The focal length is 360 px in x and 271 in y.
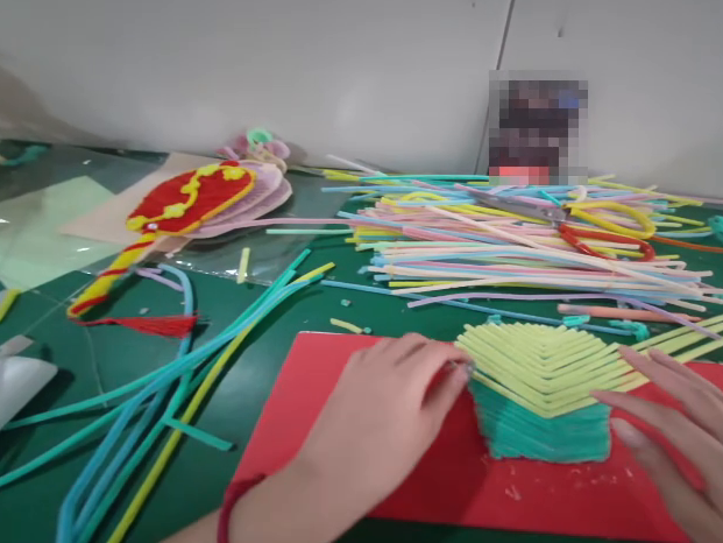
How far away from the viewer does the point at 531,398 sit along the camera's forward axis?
0.806 feet

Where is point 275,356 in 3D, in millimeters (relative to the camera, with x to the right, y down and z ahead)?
(-66, 92, 312)

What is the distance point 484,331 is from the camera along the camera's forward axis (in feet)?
0.95

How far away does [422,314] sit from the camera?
0.33 meters

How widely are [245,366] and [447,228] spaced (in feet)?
0.79

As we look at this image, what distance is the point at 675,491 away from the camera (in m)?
0.15

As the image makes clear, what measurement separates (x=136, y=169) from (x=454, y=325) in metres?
0.51

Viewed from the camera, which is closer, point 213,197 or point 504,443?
point 504,443

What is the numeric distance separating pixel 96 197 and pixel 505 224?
0.49 metres

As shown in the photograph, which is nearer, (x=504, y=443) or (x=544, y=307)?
(x=504, y=443)

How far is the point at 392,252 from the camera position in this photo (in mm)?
359

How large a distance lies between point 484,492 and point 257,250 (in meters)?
0.35

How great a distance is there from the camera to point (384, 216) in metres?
0.37

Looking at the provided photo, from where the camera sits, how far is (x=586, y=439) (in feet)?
0.74

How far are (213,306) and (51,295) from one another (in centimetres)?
15.3

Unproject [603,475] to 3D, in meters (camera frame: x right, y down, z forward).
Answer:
(0.158, 0.179, 0.211)

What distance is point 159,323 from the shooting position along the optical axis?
0.36m

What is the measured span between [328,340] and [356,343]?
0.078 feet

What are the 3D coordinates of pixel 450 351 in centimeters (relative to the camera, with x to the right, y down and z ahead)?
(5.9, 6.9, 22.8)

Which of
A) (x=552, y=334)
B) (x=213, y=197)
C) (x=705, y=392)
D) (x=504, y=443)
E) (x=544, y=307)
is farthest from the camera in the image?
(x=213, y=197)

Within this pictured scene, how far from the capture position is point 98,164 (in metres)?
0.57

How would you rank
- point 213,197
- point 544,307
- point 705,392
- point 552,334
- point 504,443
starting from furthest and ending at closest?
1. point 213,197
2. point 544,307
3. point 552,334
4. point 504,443
5. point 705,392
